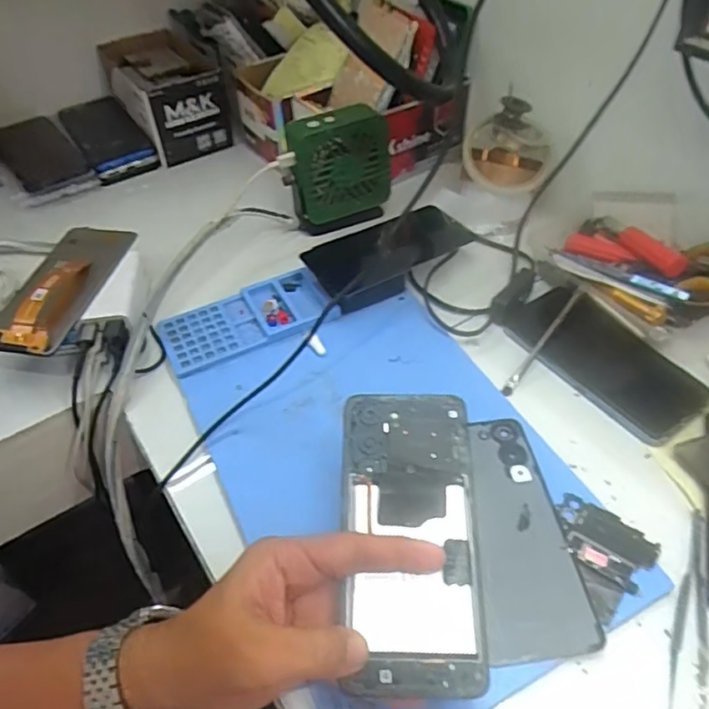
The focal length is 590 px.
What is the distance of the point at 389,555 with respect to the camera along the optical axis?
31.1cm

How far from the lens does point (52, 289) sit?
0.492 m

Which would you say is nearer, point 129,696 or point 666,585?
point 129,696

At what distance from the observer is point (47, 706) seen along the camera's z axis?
325 millimetres

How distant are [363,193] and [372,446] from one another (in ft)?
1.100

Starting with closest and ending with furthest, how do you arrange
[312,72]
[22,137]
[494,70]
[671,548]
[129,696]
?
1. [129,696]
2. [671,548]
3. [494,70]
4. [312,72]
5. [22,137]

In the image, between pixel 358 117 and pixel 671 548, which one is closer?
pixel 671 548

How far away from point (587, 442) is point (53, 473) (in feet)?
1.392

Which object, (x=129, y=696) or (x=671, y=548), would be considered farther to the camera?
(x=671, y=548)

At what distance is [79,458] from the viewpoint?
49.5cm

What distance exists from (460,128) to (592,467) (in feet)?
1.383

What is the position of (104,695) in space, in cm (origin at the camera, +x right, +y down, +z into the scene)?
(-12.7, 17.3, 30.0)

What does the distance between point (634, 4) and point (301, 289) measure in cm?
32.6

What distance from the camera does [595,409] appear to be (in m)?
0.455

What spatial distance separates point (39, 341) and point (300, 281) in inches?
8.62

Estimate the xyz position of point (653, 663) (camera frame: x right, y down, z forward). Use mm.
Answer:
(169, 174, 333)

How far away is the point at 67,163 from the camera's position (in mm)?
684

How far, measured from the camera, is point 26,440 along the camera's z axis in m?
0.462

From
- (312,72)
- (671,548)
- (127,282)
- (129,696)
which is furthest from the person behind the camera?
(312,72)

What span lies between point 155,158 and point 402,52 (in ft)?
1.059

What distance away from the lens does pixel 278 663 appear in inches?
10.57

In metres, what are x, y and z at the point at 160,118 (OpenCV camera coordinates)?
(-0.218, -0.265, 0.664)

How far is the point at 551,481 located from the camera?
407 millimetres
